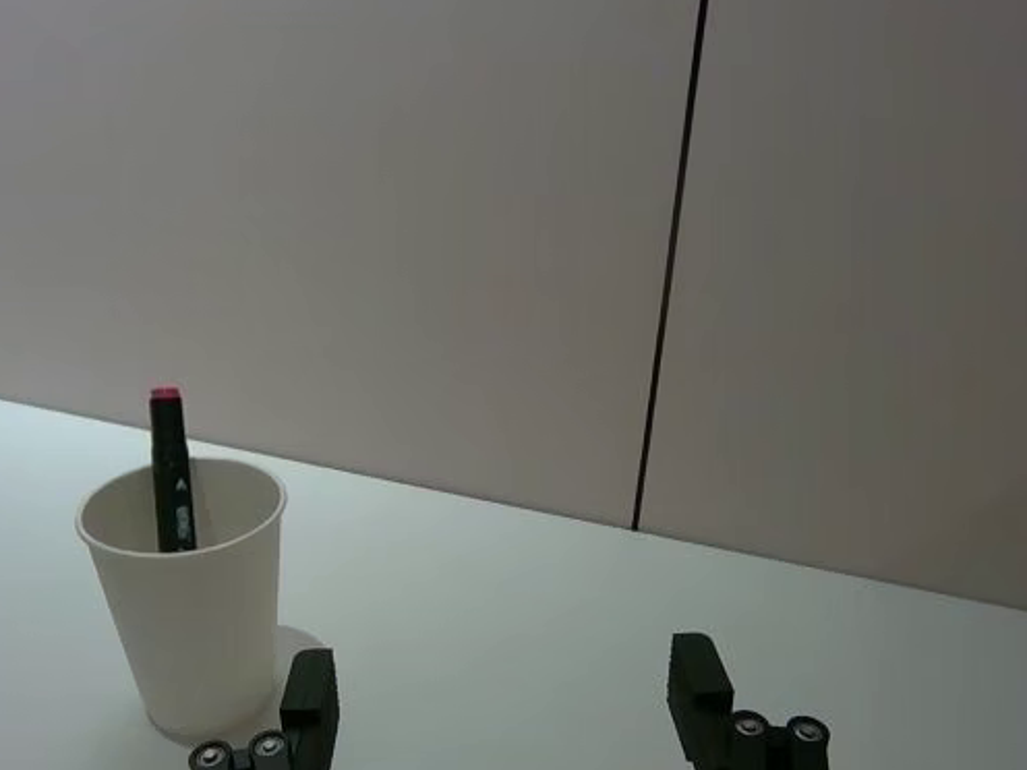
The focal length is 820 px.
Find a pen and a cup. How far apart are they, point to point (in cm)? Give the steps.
Pen: pixel (170, 468), depth ≈ 38.5 cm
Cup: pixel (193, 611), depth ≈ 34.5 cm
Difference across the image ≈ 6.4 cm
Depth difference = 38.5 − 34.5 = 4.0 cm
Distance = √(difference across the image² + depth difference²) = √(6.4² + 4.0²) = 7.5 cm
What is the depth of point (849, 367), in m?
0.476
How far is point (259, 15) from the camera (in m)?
0.504
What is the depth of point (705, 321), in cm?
49.5
